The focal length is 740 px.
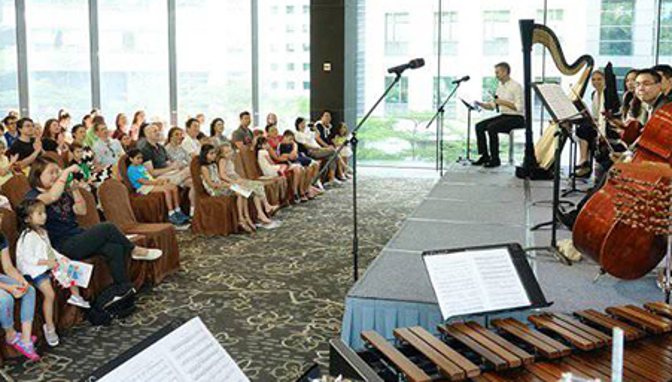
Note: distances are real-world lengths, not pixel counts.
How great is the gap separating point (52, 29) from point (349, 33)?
5668 millimetres

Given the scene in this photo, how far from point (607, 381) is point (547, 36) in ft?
14.0

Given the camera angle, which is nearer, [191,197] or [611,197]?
[611,197]

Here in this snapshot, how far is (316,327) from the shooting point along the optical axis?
5204mm

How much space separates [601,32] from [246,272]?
27.9 feet

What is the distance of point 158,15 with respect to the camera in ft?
46.9

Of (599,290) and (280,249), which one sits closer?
(599,290)

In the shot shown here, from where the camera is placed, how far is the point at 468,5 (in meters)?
13.4

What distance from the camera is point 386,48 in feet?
46.3

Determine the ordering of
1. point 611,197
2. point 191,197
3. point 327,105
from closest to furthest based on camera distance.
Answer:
point 611,197
point 191,197
point 327,105

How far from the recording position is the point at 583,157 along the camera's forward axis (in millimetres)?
9385

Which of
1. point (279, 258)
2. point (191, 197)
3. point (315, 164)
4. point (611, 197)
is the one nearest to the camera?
point (611, 197)

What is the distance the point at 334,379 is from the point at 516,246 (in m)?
1.40

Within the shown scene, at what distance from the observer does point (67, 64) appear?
1450 centimetres

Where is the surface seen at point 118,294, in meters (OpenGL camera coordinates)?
(-1.57, -0.75, -5.42)

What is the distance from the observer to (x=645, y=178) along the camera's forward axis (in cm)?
373

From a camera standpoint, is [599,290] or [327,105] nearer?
[599,290]

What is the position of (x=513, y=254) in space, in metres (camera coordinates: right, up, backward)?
(0.79, -0.28, -3.27)

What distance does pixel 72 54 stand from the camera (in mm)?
14445

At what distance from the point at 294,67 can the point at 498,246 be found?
1130 centimetres

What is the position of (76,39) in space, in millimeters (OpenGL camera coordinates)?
(-4952, 2890, -14446)

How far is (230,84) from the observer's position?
47.2 ft

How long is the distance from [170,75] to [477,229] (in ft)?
32.2
